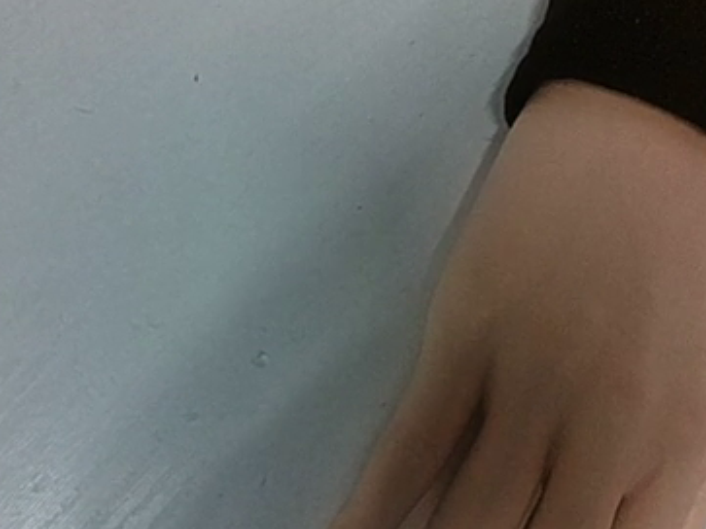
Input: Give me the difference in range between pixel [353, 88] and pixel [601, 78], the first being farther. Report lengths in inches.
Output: about 1.0 inches
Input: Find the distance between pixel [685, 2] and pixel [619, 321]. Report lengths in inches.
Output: about 3.1 inches
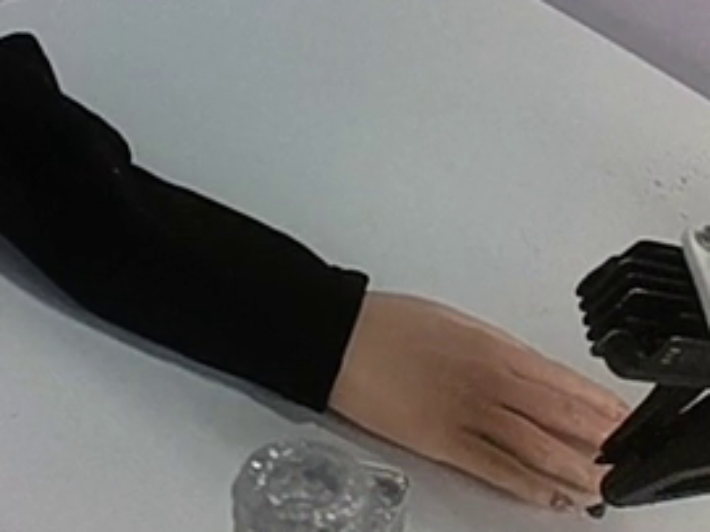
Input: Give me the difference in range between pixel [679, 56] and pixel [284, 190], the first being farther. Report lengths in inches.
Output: about 9.4 inches
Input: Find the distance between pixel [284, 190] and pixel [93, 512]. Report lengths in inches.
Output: about 8.8 inches
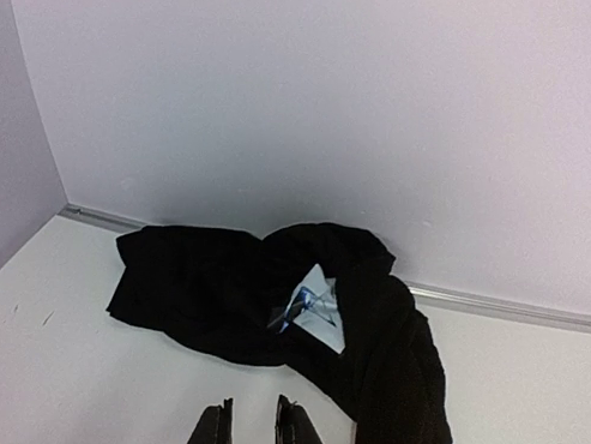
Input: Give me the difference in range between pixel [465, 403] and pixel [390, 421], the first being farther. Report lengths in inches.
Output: about 2.7 inches
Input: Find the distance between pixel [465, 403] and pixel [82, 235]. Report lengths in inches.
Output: about 23.8 inches
